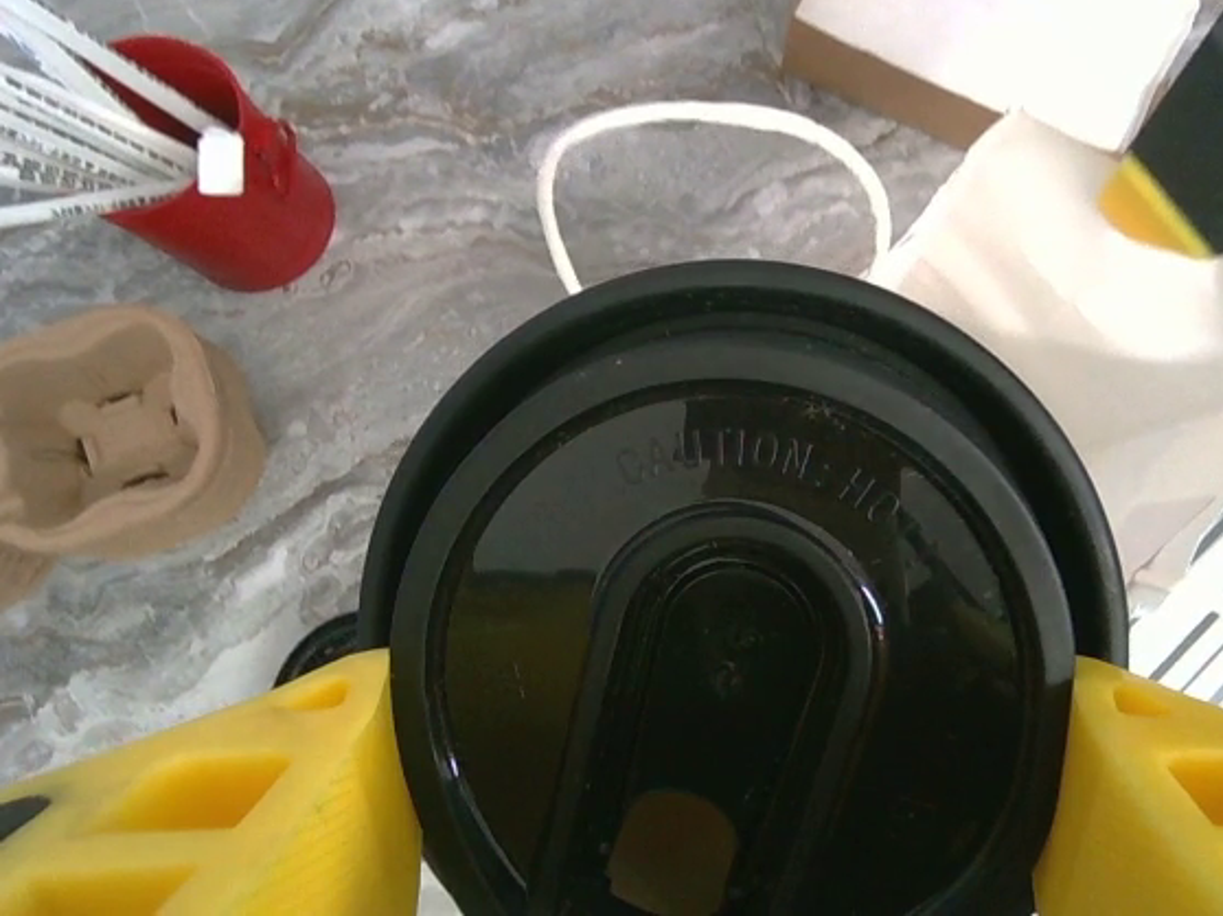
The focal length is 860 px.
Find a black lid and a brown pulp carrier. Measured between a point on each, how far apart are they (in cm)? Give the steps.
Black lid: at (746, 610), depth: about 8.6 cm
Brown pulp carrier: at (110, 434), depth: about 42.4 cm
Difference across the image: about 30.3 cm
Depth difference = 42.4 - 8.6 = 33.8 cm
Distance = sqrt(difference across the image^2 + depth difference^2) = sqrt(30.3^2 + 33.8^2) = 45.4 cm
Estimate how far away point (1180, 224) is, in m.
0.214
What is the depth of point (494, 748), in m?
0.087
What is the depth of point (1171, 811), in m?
0.064
